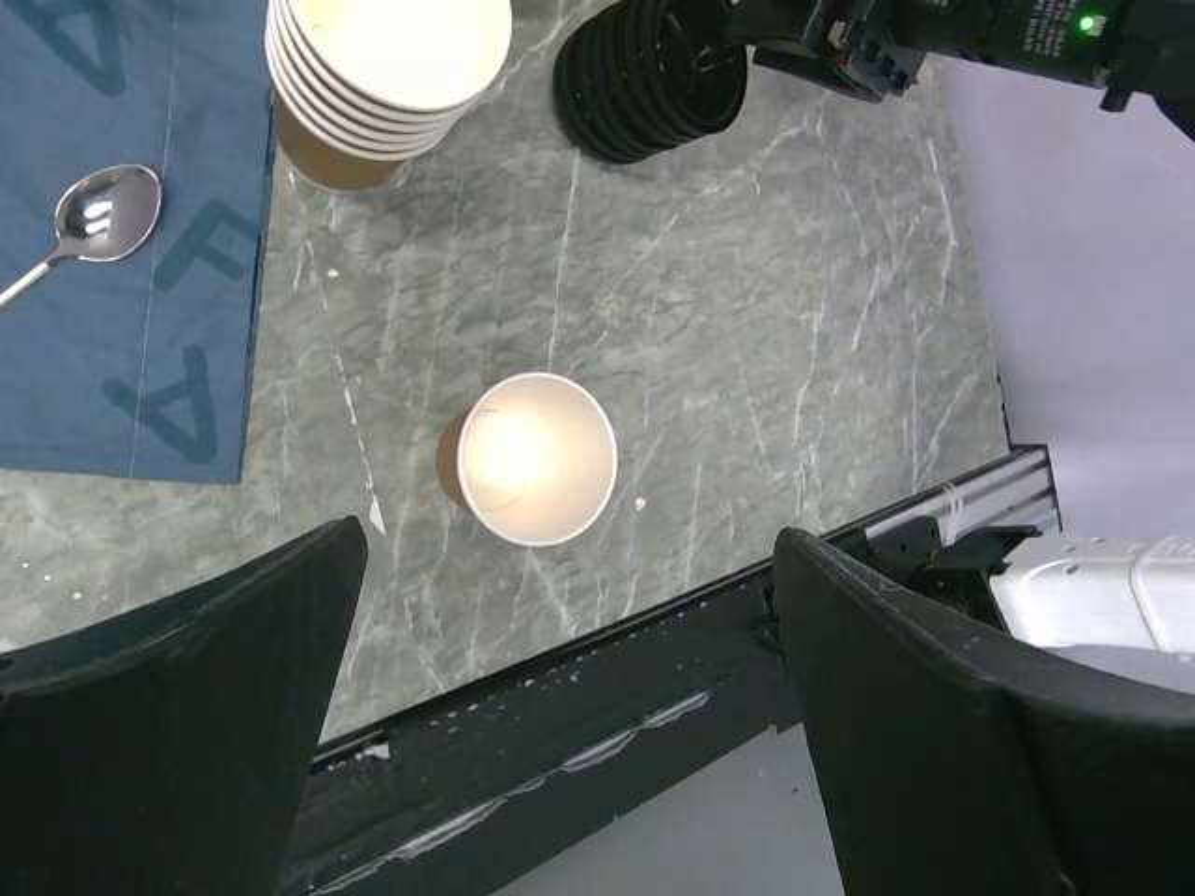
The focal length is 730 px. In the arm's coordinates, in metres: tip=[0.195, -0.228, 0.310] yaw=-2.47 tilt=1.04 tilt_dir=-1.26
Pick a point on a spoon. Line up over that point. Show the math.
Spoon: at (105, 215)
Where the gripper would land: (312, 508)
Gap right in the image ≈ -0.104 m
Gap up in the image ≈ 0.141 m
Image right, in the arm's axes = (cos(yaw), sin(yaw)) = (cos(-2.47), sin(-2.47)) = (-0.783, -0.622)
Image up, in the arm's axes = (-sin(yaw), cos(yaw)) = (0.622, -0.783)
Move = gap right × image right + gap up × image up = -0.104 × (-0.783, -0.622) + 0.141 × (0.622, -0.783) = (0.169, -0.046) m
Target = tip + move = (0.195, -0.228) + (0.169, -0.046) = (0.364, -0.274) m
Length of the move = √(0.169² + (-0.046)²) = 0.175 m
Lined up before the move (within 0.02 m)? 0.175 ≥ 0.02, so no
